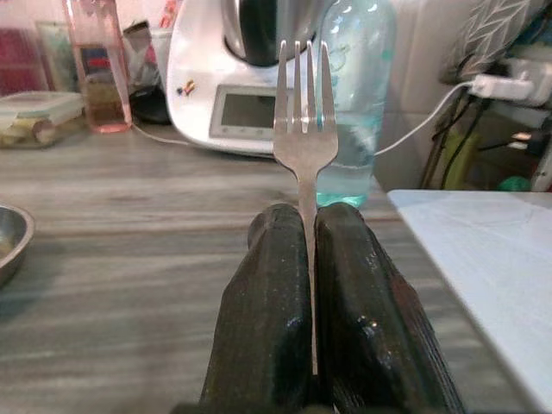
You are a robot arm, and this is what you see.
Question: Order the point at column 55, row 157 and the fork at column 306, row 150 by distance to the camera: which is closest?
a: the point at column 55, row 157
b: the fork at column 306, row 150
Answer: b

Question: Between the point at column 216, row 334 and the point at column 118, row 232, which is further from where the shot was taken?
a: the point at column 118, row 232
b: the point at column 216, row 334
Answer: a

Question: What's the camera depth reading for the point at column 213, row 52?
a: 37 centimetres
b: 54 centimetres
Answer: b

